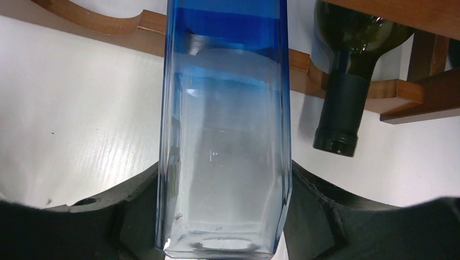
The wine bottle at [359, 35] stays put; if you carried the blue bottle at [224, 180] there, would you move it right or left across the image?
Answer: Right.
Which direction in the image, down or up, should the blue bottle at [224, 180] be moved toward the wine bottle at [359, 35]?
Answer: Up.
Would the gripper's fingertips be short of the wine bottle at [359, 35] after a 46 mm push forward?
Answer: Yes.
